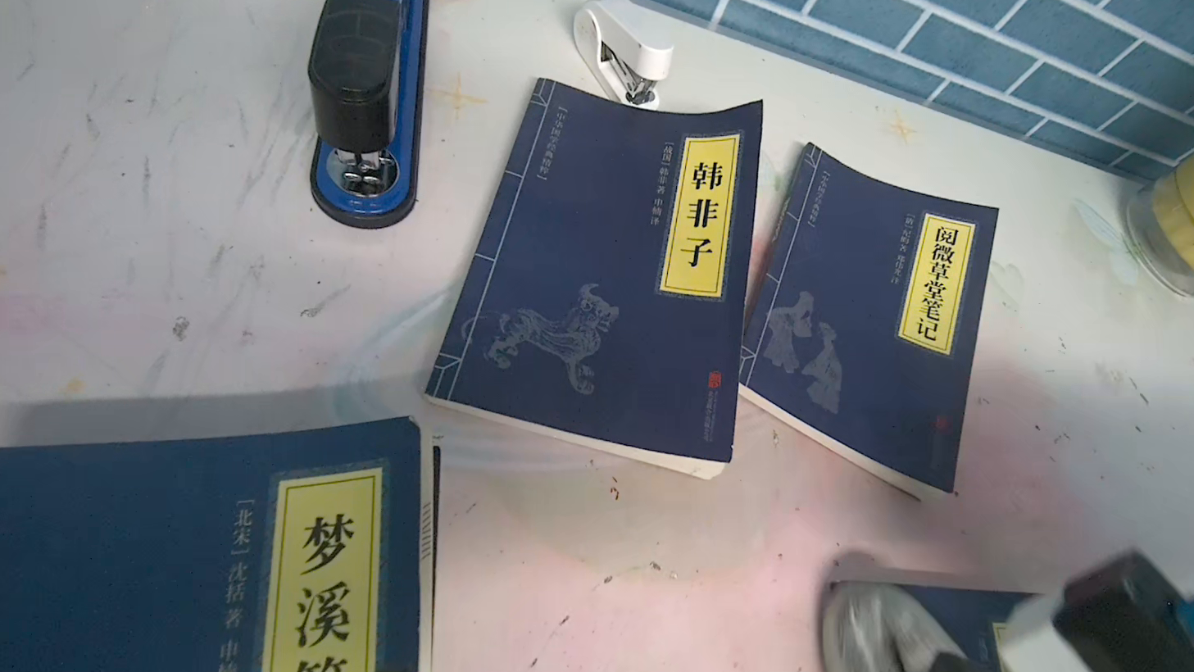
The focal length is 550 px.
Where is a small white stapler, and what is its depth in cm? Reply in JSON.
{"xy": [622, 42], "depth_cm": 30.2}
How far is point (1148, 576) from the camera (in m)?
0.160
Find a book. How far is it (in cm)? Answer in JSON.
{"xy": [589, 349], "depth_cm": 24.8}
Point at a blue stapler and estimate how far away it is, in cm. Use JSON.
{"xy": [371, 34], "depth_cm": 21.3}
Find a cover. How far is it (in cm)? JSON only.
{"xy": [158, 598], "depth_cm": 14.3}
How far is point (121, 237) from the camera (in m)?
0.208
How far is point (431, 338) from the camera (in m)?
0.236
